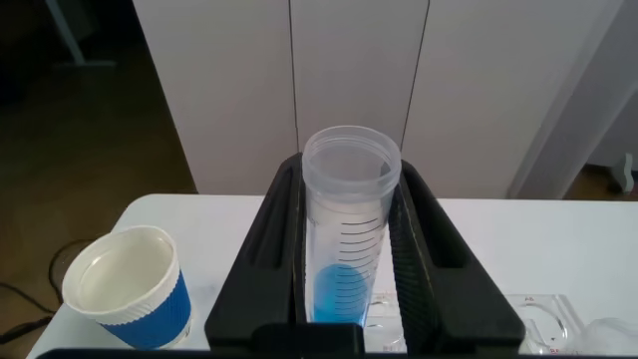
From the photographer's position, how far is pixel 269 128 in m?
1.142

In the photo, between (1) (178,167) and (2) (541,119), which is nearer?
(2) (541,119)

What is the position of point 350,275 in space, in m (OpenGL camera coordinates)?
(0.014, -0.037, -0.121)

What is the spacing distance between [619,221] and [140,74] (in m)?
2.918

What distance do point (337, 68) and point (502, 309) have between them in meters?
1.028

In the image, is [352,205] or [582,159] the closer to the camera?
[352,205]

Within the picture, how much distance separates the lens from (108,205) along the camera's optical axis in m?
1.511

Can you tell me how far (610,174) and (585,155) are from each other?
0.665m

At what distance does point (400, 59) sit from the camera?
3.334ft

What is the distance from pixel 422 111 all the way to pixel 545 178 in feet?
1.731

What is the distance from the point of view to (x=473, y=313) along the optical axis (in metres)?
0.066

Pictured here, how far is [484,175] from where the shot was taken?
3.356ft

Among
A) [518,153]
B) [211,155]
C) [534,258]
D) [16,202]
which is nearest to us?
[534,258]

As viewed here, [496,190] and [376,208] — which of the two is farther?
[496,190]

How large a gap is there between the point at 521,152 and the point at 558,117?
127 millimetres

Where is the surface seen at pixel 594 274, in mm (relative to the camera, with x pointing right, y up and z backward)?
(280, -96, -317)

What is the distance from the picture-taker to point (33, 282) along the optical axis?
47.80 inches

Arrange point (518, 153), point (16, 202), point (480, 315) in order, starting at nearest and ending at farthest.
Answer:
point (480, 315) → point (518, 153) → point (16, 202)

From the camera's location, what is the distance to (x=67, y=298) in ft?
0.710

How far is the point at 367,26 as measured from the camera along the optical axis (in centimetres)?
94.3

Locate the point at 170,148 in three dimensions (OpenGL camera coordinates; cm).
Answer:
(-80.8, 17.2, -183.0)

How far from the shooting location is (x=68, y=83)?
2.468 m

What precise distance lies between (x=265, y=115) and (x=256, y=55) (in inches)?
8.18
